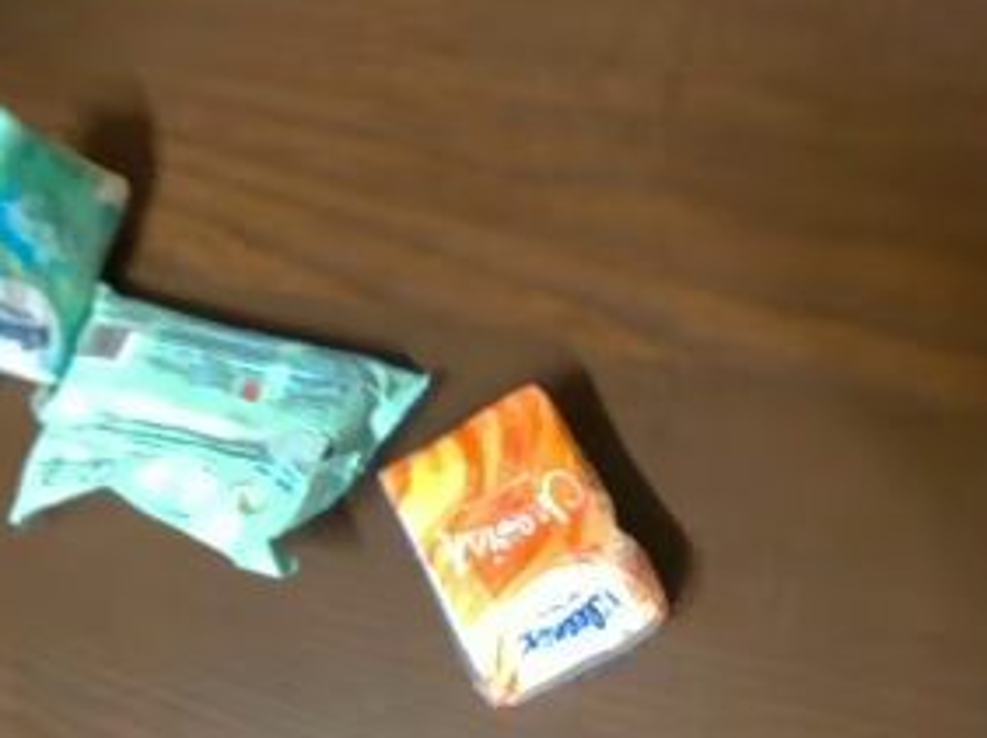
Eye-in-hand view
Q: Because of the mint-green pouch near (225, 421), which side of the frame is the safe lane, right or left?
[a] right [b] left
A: [a]
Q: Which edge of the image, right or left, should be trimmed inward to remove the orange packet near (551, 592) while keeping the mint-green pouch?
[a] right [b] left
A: [a]
